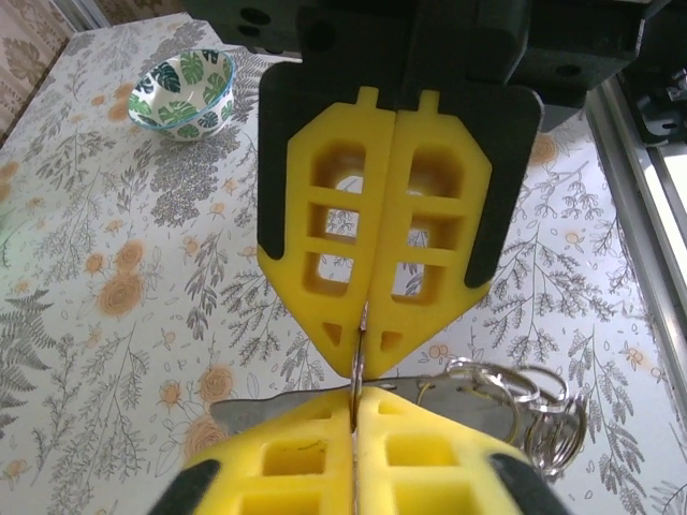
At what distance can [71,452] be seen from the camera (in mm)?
321

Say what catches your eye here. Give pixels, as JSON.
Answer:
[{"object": "keyring", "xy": [355, 365]}]

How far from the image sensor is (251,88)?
0.505m

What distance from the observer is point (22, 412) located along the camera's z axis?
348 mm

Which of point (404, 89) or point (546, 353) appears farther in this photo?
point (546, 353)

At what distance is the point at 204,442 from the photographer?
0.997ft

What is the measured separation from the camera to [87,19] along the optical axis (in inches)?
27.40

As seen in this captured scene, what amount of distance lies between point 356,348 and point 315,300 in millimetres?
15

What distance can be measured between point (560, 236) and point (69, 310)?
1.447ft

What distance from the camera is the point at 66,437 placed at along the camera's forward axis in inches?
12.94

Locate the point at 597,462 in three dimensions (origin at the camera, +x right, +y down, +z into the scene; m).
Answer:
(0.151, 0.123, 0.249)

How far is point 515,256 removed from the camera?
326 mm

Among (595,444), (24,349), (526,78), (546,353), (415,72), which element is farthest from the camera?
(24,349)

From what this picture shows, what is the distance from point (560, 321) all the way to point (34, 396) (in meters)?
0.429

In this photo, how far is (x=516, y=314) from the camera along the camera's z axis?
0.996ft

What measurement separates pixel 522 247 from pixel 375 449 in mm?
297

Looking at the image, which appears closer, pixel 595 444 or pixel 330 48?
pixel 330 48

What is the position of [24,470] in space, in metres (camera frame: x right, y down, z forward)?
(-0.251, 0.165, 0.322)
